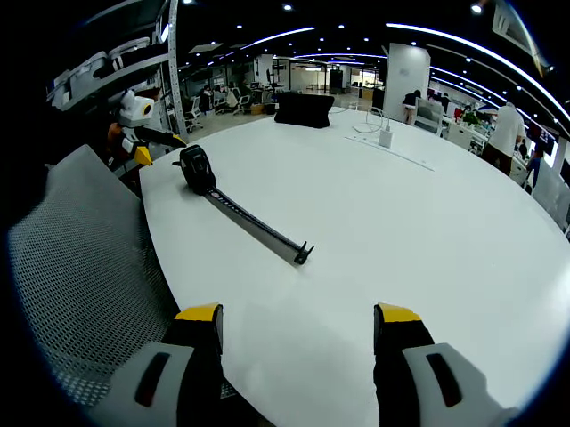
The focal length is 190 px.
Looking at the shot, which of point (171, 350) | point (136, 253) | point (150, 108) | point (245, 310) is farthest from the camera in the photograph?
point (150, 108)

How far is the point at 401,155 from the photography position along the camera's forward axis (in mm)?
452

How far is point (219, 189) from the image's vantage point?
0.336 meters

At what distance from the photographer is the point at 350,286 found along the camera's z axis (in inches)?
7.30

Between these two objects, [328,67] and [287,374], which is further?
[328,67]

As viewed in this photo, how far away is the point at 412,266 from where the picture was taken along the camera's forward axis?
196 mm

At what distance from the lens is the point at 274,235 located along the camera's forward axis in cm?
23.3

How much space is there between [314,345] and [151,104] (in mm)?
513

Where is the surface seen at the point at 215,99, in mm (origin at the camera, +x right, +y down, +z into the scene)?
(-2124, -3343, 4201)

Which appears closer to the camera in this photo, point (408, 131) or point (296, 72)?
point (408, 131)

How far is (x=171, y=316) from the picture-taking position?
0.559 feet

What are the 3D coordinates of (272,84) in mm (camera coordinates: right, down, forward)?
(-569, -3834, 4367)

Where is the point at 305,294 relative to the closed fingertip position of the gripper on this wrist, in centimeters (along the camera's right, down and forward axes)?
(1.0, 1.5, 5.7)

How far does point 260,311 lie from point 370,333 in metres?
0.109

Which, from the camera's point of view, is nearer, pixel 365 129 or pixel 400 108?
pixel 365 129

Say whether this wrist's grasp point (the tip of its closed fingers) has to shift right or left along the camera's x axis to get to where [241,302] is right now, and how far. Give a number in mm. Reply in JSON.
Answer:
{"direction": "left", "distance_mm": 56}

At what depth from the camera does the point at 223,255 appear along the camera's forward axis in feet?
0.727

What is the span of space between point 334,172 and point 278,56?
635.3cm

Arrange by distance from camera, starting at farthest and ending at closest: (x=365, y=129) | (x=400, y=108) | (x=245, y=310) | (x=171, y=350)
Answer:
(x=400, y=108) → (x=365, y=129) → (x=245, y=310) → (x=171, y=350)

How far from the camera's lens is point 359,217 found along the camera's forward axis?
26.6 centimetres

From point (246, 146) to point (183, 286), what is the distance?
430 mm

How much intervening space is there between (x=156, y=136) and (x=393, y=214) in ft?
1.661

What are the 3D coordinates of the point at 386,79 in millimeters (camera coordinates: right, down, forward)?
(2857, -4202, 4009)

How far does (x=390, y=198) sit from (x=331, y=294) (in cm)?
21.0

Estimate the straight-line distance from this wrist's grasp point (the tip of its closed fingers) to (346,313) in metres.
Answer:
0.069

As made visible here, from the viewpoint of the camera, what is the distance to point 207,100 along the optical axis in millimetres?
4102

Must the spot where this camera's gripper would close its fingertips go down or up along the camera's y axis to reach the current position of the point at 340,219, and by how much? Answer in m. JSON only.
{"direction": "up", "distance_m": 0.061}
